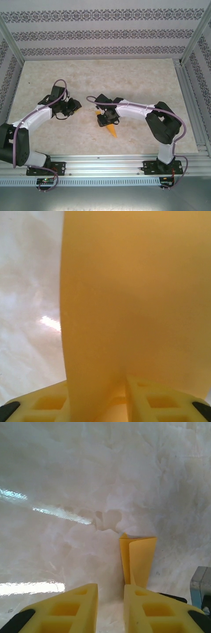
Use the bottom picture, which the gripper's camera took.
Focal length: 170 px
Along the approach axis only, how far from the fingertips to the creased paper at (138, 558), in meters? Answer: Around 0.137 m forward.
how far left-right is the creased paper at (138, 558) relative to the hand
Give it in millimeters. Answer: 39 mm to the right, more or less.
